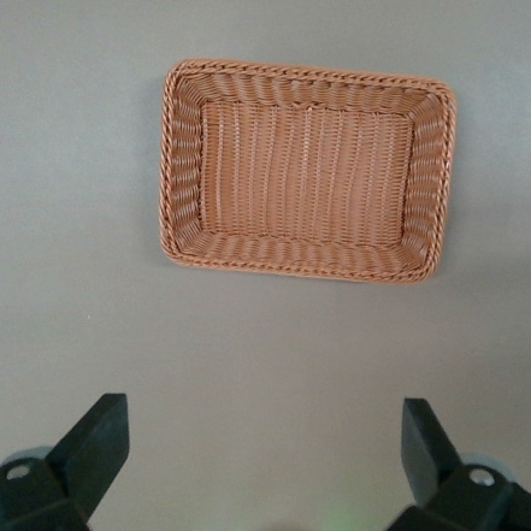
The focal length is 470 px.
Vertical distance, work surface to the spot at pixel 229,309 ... 0.0 centimetres
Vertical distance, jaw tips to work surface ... 47.6 centimetres
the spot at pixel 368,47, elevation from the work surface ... 0.0 centimetres
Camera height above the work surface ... 62.8 centimetres
